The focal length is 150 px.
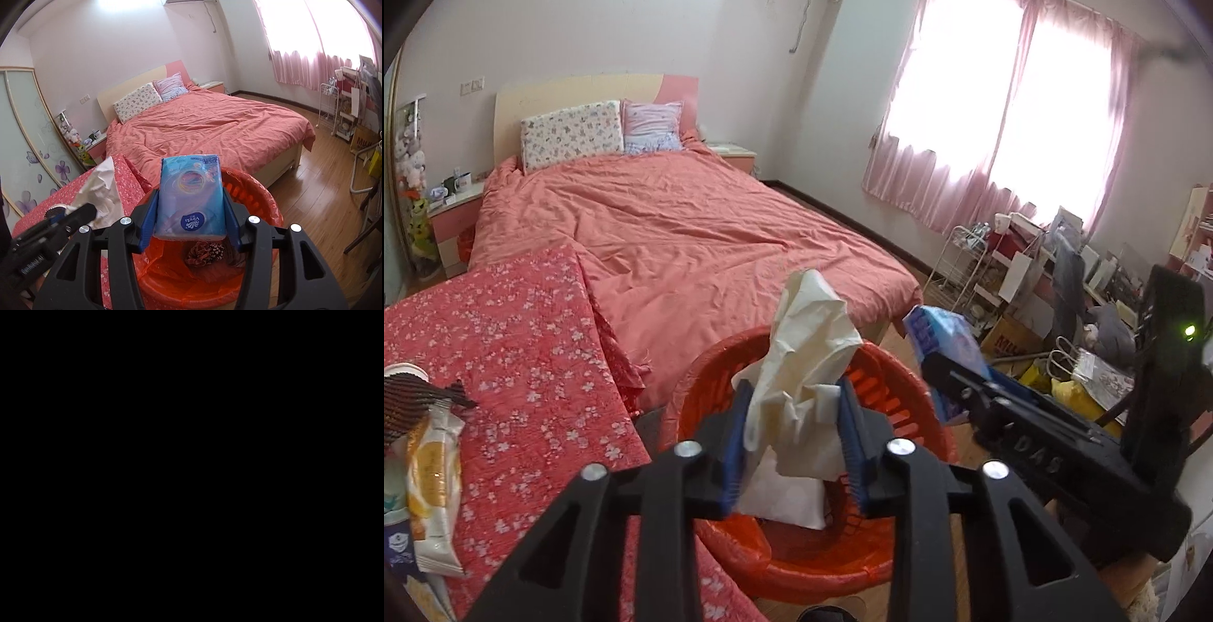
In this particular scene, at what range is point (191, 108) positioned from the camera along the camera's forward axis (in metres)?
1.400

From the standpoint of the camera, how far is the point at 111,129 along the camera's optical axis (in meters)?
1.703

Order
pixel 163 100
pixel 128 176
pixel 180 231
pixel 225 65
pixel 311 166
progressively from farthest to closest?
1. pixel 225 65
2. pixel 163 100
3. pixel 311 166
4. pixel 128 176
5. pixel 180 231

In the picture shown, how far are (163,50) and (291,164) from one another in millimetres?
2303

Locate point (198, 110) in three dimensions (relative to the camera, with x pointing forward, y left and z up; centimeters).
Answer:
(131.7, -7.3, 41.8)

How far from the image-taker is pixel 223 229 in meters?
0.087

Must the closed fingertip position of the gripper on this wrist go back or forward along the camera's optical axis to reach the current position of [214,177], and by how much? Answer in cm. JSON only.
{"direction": "back", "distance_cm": 2.2}

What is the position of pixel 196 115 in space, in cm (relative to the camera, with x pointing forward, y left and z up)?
(124.6, -5.0, 35.1)

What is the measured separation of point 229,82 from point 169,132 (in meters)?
2.149

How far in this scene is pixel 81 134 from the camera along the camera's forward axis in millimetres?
1872

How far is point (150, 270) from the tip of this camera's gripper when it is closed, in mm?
170

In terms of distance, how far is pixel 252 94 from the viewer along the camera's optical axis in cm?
247.8

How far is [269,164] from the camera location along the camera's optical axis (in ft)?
2.512

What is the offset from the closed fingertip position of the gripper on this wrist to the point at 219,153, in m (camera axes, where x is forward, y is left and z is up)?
(0.570, -0.137, 0.047)

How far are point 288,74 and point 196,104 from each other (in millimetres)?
1468

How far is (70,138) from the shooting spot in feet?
5.444

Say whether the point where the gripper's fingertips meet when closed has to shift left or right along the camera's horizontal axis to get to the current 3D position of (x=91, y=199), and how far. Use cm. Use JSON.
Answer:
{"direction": "left", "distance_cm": 9.7}

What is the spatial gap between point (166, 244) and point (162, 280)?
112 millimetres

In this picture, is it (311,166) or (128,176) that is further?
(311,166)

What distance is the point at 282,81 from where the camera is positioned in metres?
1.678

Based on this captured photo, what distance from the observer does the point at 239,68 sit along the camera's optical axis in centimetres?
237.5

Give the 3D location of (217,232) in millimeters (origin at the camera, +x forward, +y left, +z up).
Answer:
(86, -17, -50)

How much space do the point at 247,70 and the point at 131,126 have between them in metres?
2.221

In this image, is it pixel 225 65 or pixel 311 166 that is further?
pixel 225 65

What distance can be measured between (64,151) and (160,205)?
98.33 inches

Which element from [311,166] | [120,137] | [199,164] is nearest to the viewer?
[199,164]

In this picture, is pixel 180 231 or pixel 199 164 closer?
pixel 180 231
